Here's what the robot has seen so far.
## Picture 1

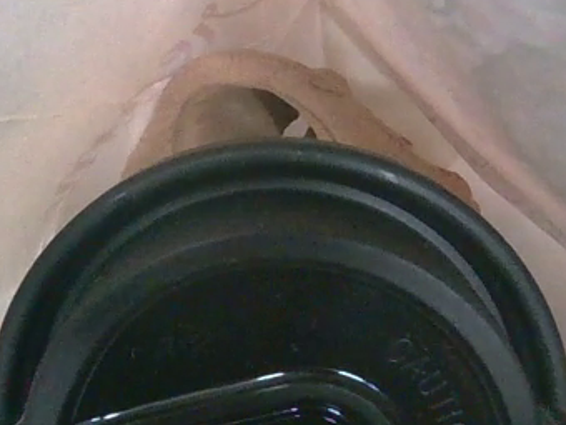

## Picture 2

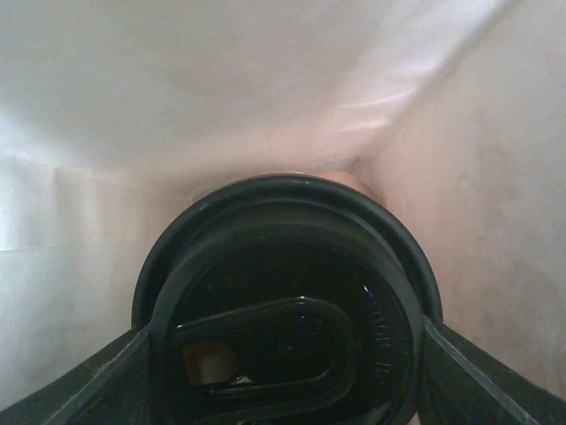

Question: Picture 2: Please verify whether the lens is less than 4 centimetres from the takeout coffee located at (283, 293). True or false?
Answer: false

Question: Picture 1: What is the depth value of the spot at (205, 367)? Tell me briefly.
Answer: 8.6 centimetres, roughly.

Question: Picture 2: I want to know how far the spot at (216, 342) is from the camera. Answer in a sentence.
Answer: It's roughly 8.9 centimetres from the lens.

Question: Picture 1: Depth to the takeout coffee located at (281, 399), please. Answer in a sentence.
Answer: I'd say 8.4 centimetres.

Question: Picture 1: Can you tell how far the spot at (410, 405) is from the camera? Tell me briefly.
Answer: Maybe 8.7 centimetres.

